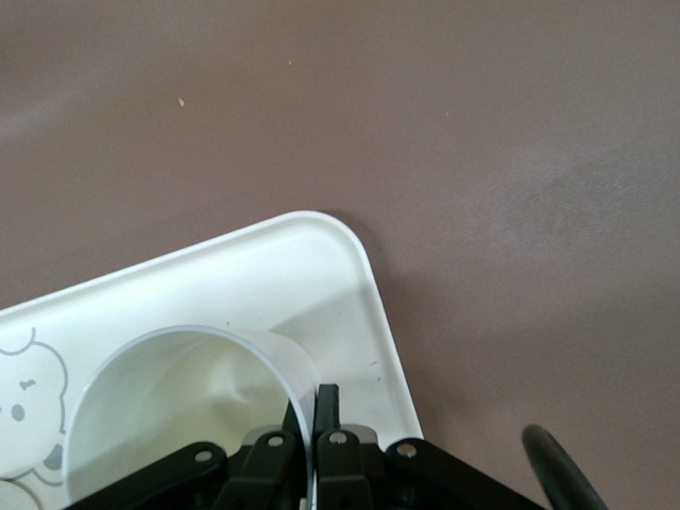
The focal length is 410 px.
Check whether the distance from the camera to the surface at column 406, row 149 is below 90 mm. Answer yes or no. No
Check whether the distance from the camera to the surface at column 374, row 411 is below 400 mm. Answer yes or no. Yes
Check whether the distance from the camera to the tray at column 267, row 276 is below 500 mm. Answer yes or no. Yes
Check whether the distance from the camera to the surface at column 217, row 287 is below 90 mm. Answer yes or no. No
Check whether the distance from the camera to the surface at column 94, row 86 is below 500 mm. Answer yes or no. Yes
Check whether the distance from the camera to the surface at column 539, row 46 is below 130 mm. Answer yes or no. No
